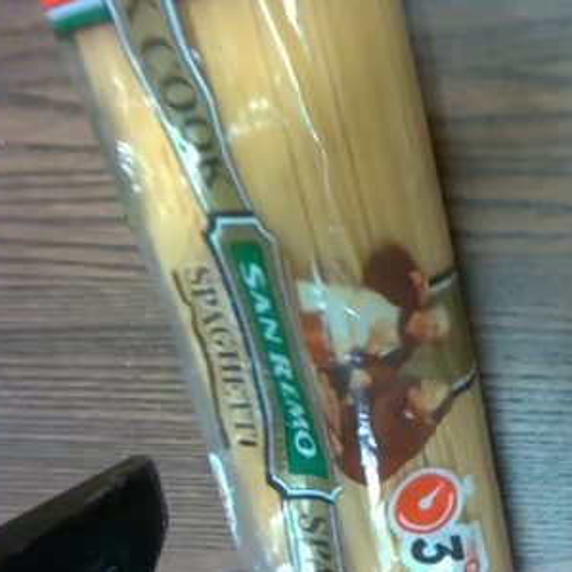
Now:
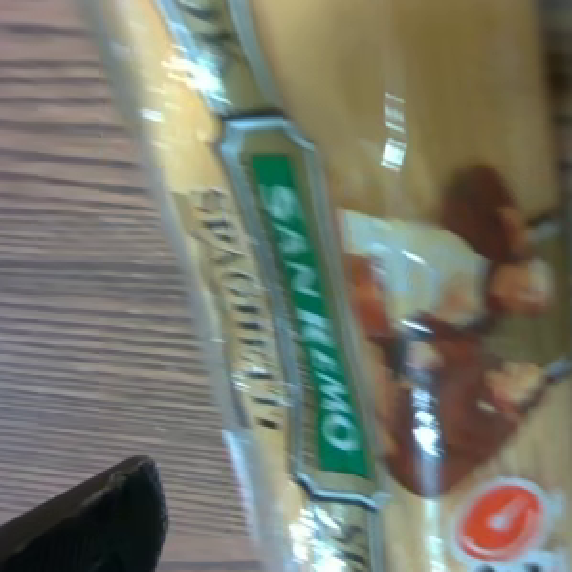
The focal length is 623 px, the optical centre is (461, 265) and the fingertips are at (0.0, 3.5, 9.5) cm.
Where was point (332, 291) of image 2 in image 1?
[292, 337]
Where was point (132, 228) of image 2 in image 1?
[127, 297]
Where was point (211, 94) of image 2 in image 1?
[203, 200]
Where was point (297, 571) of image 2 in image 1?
[276, 560]
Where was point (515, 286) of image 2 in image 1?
[424, 325]
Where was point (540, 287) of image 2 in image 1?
[442, 326]
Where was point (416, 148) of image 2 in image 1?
[346, 234]
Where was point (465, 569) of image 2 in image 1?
[403, 541]
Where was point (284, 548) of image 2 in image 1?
[265, 543]
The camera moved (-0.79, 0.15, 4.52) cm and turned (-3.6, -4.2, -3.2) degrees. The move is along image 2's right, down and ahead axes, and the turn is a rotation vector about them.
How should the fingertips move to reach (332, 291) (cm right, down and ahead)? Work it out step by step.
Same point in image 1: (292, 337)
Lens distortion: small
With the camera's turn undone = (292, 337) rotated by (3.6, 4.2, 3.2) degrees = (338, 289)
Disparity in x = 338 - 332 = 6 px, too small to triangulate
Depth: about 10.7 cm
Right of the camera = (x - centre x) * depth / focal length = (332 - 461) * 10.7 / 623 = -2.2 cm
Down from the camera = (y - centre y) * depth / focal length = (291 - 265) * 10.7 / 623 = 0.4 cm
Offset = (right, down, depth) - fingertips = (-2.2, 0.4, 10.7) - (0.0, 3.5, 9.5) = (-2.2, -3.1, 1.2) cm
Would the fingertips close on that exact spot? no
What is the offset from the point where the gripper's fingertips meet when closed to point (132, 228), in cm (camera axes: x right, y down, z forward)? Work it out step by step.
Same point in image 1: (127, 297)
Lens distortion: small
With the camera's turn undone = (127, 297) rotated by (3.6, 4.2, 3.2) degrees = (184, 241)
Disparity in x = 184 - 132 = 52 px
Pixels from centre = 184 - 461 = -277 px
Depth = (focal length * move right - pixels from centre * move ahead) / disparity = (623 * (-0.79) - (-277) * 4.52) / 52 = (-492.17 - (-1252.04)) / 52 = 759.87 / 52 = 14.6 cm
Right of the camera = (x - centre x) * depth / focal length = (132 - 461) * 14.6 / 623 = -7.7 cm
Down from the camera = (y - centre y) * depth / focal length = (228 - 265) * 14.6 / 623 = -0.9 cm
Offset = (right, down, depth) - fingertips = (-7.7, -0.9, 14.6) - (0.0, 3.5, 9.5) = (-7.7, -4.4, 5.1) cm
Would the fingertips close on that exact spot? no
